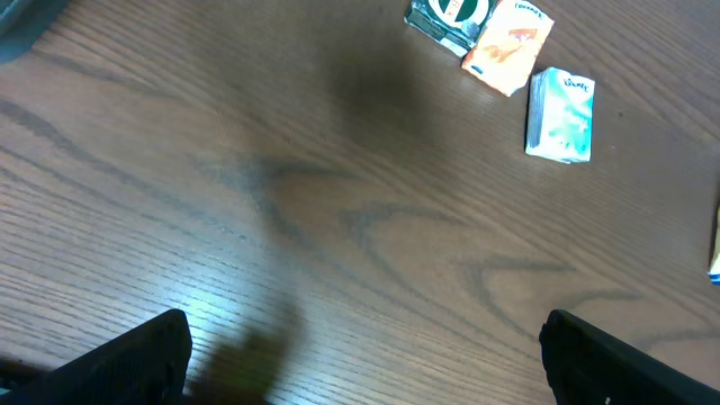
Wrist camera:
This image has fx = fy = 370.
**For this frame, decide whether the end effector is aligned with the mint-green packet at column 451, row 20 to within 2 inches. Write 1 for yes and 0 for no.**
0

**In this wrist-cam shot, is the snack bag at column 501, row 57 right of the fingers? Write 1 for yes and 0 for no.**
1

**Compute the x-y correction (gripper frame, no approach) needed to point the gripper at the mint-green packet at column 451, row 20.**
Move the gripper 7 centimetres to the right and 8 centimetres up.

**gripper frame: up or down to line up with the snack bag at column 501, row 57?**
In the gripper frame, pointing straight at the snack bag at column 501, row 57 requires the gripper to move up.

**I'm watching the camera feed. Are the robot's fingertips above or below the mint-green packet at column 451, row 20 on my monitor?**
In the picture, the robot's fingertips are below the mint-green packet at column 451, row 20.

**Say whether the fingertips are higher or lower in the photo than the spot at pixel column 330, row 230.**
In the photo, the fingertips appear lower than the spot at pixel column 330, row 230.

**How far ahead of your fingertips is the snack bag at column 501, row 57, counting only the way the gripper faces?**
25 centimetres from the fingertips.

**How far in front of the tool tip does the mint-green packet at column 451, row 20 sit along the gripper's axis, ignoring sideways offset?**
The mint-green packet at column 451, row 20: 25 centimetres.

